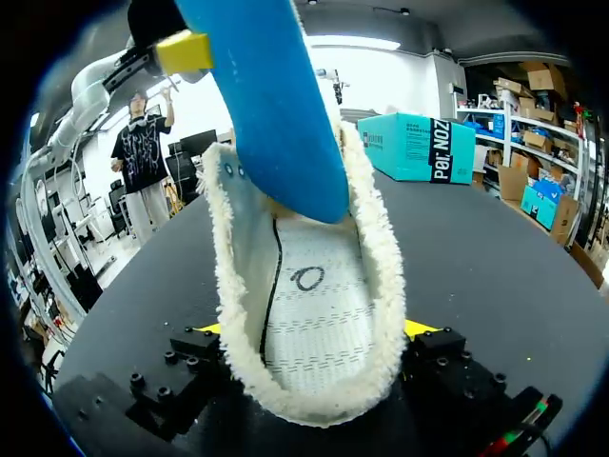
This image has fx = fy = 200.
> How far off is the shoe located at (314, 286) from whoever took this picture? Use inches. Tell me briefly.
That's 4.8in.
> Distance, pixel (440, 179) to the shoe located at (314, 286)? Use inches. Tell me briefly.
Close to 16.1in.
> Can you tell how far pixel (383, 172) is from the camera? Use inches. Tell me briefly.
Close to 17.9in.
